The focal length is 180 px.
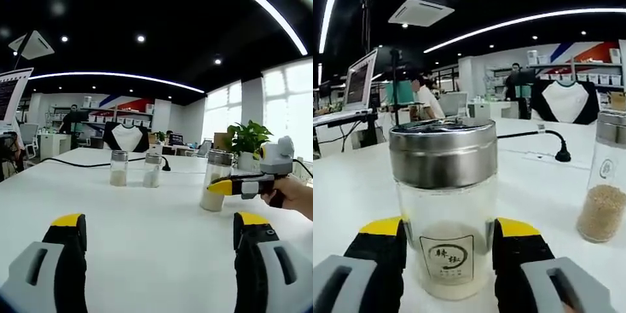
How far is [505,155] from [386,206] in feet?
0.93

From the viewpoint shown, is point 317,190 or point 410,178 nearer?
point 410,178

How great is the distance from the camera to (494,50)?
5.19 m

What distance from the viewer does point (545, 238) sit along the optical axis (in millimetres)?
159

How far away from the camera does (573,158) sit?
1.191 feet

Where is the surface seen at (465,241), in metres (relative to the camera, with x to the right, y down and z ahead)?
(-0.001, 0.041, 0.080)

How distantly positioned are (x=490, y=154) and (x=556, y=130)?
71.1cm

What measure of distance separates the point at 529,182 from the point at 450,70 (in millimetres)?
6020

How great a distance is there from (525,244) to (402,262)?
0.07 meters

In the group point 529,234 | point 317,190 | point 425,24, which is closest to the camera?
point 529,234

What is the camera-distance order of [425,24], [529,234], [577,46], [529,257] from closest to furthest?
1. [529,257]
2. [529,234]
3. [425,24]
4. [577,46]

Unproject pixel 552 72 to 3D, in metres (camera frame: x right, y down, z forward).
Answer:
(2.476, -2.334, 4.425)

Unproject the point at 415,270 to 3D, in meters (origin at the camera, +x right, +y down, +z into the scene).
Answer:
(-0.042, 0.100, 0.127)

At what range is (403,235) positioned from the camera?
0.319 feet

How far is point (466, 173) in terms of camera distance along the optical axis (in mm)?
70

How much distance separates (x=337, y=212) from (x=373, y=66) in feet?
1.85

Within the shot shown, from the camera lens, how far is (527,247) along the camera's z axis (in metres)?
0.07

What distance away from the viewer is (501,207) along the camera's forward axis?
8.70 inches

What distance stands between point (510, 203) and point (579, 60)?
526.2 cm

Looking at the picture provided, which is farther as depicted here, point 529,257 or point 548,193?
point 548,193

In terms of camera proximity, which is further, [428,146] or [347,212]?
[347,212]

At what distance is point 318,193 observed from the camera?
0.740ft

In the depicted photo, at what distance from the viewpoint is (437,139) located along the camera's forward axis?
6.5 cm
